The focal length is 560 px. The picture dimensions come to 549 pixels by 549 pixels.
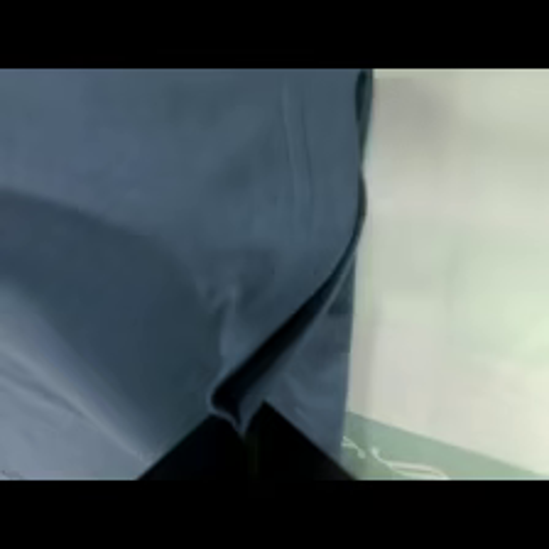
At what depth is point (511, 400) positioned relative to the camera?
0.607 feet

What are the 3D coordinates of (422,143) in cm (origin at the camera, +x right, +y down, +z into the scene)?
(5.1, -4.5, 15.5)

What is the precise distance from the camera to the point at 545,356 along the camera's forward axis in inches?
6.71

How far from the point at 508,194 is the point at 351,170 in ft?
0.147

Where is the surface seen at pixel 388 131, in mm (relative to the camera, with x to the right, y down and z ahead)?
(42, -49, 159)

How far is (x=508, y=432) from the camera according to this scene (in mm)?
192

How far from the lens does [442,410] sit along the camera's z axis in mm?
202

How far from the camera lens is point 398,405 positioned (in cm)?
21.2

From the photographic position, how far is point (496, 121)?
14.3 centimetres

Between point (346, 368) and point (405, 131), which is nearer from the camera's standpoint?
point (405, 131)

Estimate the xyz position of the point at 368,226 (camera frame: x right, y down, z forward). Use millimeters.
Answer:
(41, -25, 178)

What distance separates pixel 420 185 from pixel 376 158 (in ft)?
0.049

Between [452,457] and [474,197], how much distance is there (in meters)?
0.104

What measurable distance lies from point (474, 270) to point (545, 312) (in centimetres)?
2.3

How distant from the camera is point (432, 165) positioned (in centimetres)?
15.7

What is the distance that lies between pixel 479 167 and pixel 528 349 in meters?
0.060

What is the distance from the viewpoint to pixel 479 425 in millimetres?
197

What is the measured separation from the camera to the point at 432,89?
14.6cm

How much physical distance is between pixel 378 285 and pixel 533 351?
5.0 cm
